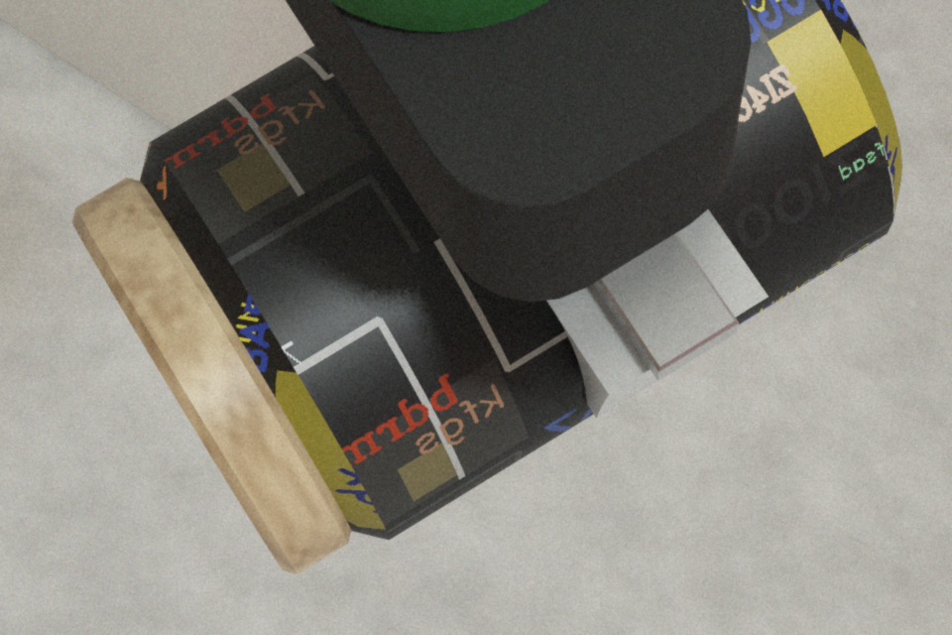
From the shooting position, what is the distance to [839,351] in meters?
1.982

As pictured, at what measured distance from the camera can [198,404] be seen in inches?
16.02

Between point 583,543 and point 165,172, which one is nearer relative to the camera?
point 165,172

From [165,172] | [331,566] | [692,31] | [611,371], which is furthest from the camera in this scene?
[331,566]

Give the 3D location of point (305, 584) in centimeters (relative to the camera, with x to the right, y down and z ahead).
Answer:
(-12.3, 19.4, 171.6)

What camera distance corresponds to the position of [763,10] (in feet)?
1.367

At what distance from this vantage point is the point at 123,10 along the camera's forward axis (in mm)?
1912

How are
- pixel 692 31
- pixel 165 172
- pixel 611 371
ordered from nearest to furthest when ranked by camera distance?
pixel 692 31 → pixel 611 371 → pixel 165 172

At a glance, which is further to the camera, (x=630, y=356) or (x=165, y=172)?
(x=165, y=172)

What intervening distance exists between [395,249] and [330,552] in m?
0.065

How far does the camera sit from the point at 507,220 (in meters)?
0.310

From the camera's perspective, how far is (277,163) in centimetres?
41.5

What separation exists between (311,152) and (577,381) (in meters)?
0.064

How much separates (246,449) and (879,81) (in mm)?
132

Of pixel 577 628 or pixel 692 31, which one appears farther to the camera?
pixel 577 628

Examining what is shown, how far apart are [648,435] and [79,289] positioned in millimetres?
461

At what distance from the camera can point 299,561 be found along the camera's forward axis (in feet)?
1.420

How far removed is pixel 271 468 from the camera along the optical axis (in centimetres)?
41.3

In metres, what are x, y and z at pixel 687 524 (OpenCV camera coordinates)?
(0.164, 0.160, 1.829)

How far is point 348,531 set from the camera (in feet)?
1.439

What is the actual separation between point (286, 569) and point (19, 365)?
1.382 m

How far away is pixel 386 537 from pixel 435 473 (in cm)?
2.1

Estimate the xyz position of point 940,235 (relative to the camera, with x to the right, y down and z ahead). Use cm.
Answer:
(41.2, -7.3, 209.9)
